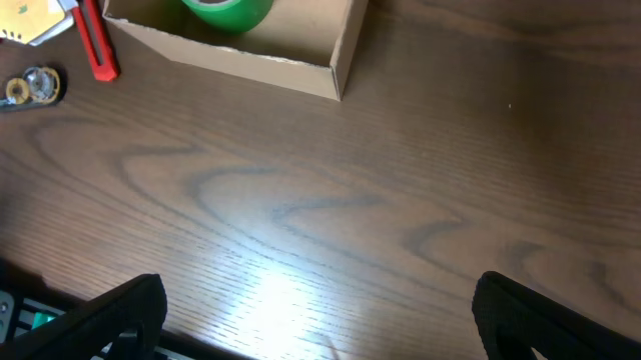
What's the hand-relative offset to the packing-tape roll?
8.2 centimeters to the left, 8.2 centimeters up and 26.8 centimeters forward.
